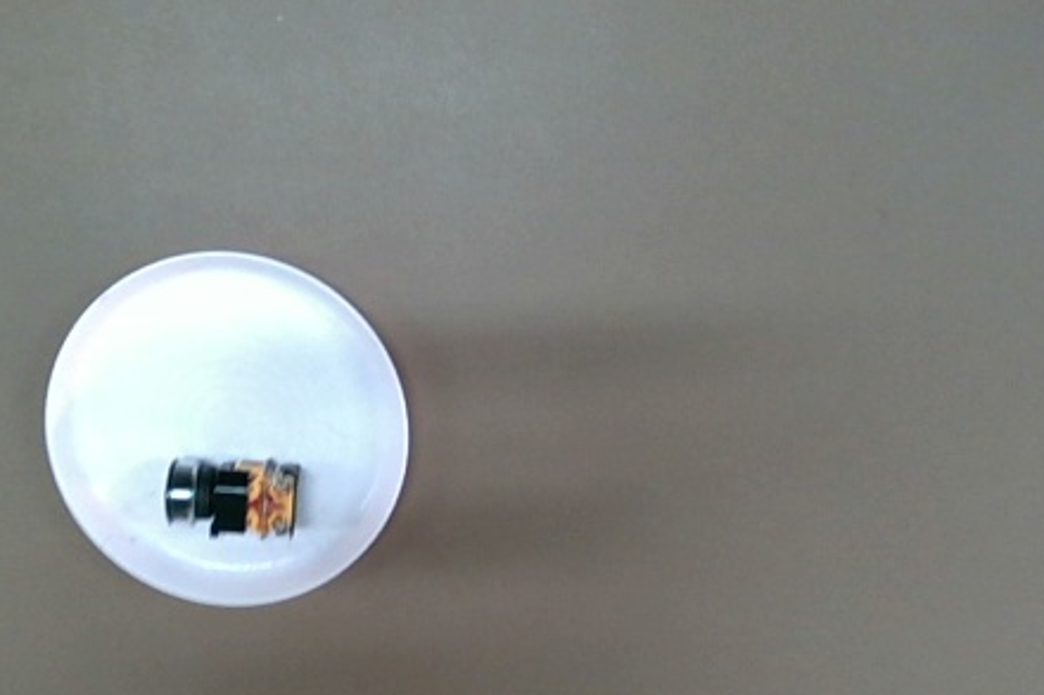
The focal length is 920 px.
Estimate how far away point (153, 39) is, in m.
0.432
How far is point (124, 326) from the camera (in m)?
0.467
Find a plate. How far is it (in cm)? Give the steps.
Location: (219, 354)
Edges: (46, 429), (406, 429)
Apparent span = 406 - 46 = 360 px
Actual span ≈ 18.4 cm
Depth = focal length * actual span / apparent span = 920 * 18.4 / 360 = 47.0 cm
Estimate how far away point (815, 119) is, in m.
0.441
